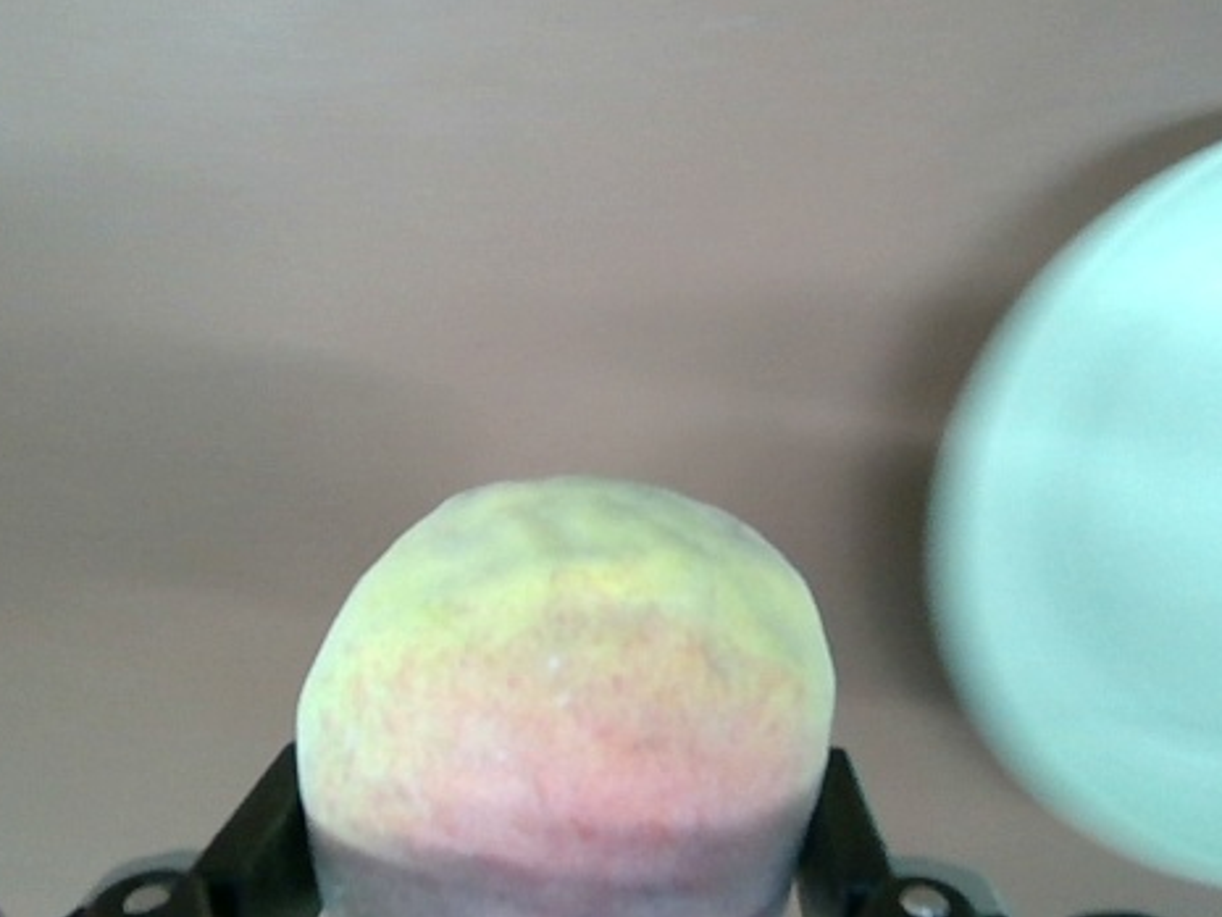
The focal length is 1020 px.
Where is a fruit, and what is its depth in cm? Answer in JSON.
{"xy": [566, 729], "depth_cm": 10.9}
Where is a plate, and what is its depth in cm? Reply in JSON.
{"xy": [1202, 553], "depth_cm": 29.2}
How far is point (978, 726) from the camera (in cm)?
31.7
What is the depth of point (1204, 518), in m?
0.290
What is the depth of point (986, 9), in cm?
26.9
